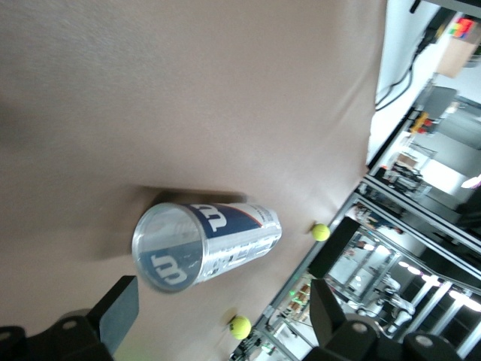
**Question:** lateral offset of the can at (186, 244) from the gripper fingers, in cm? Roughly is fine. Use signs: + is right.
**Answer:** -4

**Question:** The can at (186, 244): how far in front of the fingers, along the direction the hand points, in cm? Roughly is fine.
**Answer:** 9

